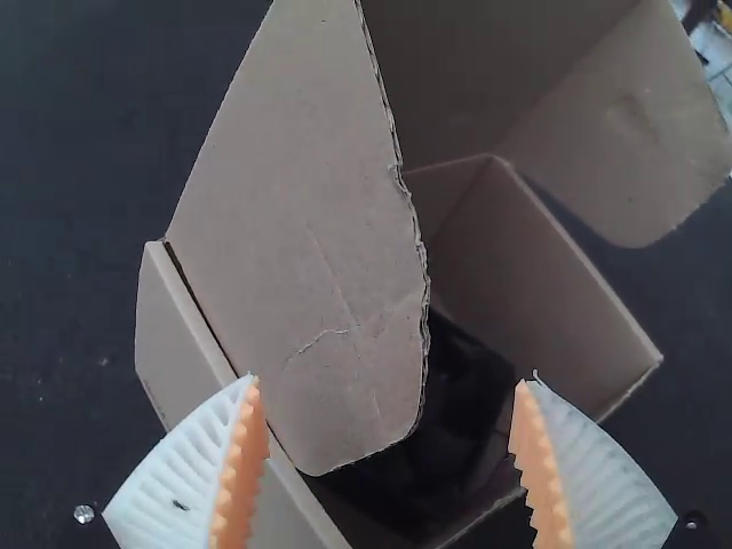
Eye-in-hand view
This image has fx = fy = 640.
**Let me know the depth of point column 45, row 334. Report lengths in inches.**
9.4

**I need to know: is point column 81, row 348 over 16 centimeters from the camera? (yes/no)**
yes

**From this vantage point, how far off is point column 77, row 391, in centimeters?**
23.1

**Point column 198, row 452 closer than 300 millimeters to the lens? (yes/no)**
yes

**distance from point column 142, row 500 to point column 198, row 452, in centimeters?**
2.0

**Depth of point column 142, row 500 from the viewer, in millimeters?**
118

